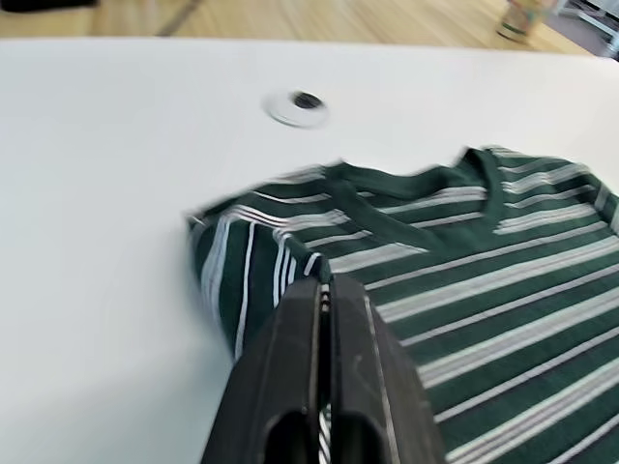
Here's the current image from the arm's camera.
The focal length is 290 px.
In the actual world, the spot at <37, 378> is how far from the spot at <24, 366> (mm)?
roughly 8 millimetres
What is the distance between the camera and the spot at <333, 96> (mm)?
roughly 284 millimetres
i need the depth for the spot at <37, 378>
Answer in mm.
roughly 124 millimetres
